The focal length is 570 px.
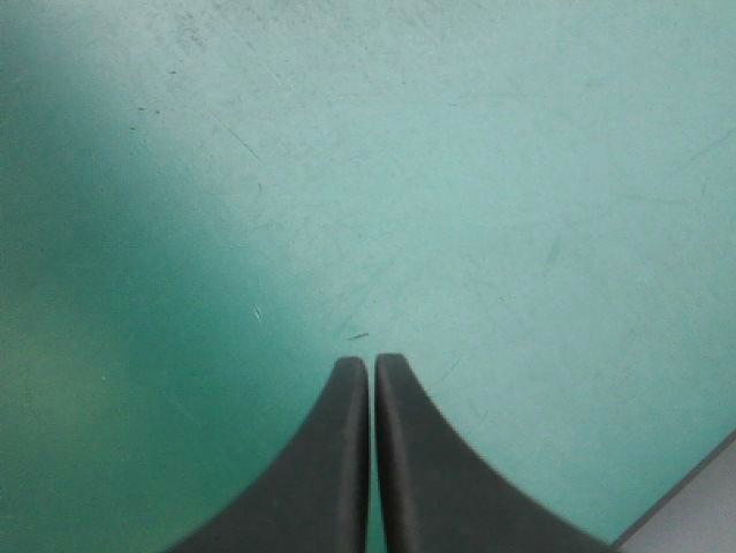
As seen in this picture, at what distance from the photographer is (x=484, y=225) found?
282 millimetres

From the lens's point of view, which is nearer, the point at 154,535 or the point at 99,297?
the point at 154,535

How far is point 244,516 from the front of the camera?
0.067m

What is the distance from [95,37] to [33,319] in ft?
0.610

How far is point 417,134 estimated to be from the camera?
30.5 centimetres

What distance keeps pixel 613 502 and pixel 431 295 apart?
0.367ft

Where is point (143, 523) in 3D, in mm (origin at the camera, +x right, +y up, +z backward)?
(-97, -107, -254)

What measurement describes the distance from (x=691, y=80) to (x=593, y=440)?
0.631ft

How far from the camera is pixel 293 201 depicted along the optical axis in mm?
300

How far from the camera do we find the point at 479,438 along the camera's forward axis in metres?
0.248

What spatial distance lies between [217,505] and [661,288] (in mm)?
218

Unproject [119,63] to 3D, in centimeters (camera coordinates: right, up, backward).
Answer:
(-15.4, 13.2, -34.8)

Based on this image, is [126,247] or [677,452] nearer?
[677,452]

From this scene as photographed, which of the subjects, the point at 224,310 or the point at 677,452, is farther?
the point at 224,310

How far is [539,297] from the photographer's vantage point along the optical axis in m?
0.266

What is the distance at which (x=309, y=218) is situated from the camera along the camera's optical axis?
0.968 ft

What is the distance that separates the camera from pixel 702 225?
26.8 cm

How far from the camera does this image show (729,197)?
271 millimetres

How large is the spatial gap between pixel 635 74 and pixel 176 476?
0.301m

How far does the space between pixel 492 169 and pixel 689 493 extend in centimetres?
16.5

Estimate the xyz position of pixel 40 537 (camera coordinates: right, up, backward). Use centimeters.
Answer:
(-14.3, -11.4, -25.7)
